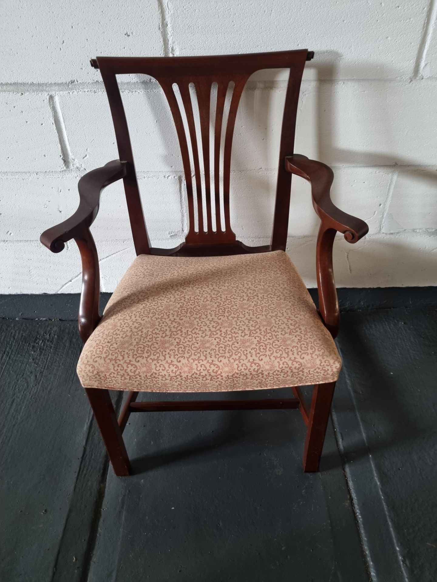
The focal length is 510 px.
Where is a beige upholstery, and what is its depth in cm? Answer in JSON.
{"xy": [210, 327], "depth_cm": 103.8}
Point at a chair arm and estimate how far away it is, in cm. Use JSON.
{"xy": [85, 240], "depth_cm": 105.8}
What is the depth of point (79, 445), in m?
1.39
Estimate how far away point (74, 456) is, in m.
1.36
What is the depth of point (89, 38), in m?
1.26
